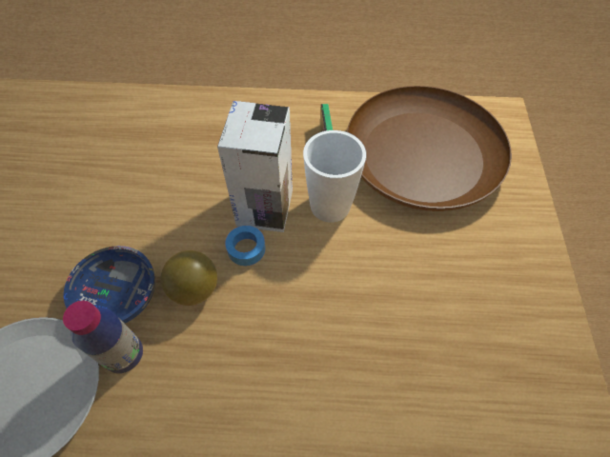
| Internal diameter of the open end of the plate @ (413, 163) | 9.4 inches |
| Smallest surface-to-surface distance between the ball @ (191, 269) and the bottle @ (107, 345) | 2.2 inches |
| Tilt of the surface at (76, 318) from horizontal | 0° |
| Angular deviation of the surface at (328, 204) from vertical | 6° |
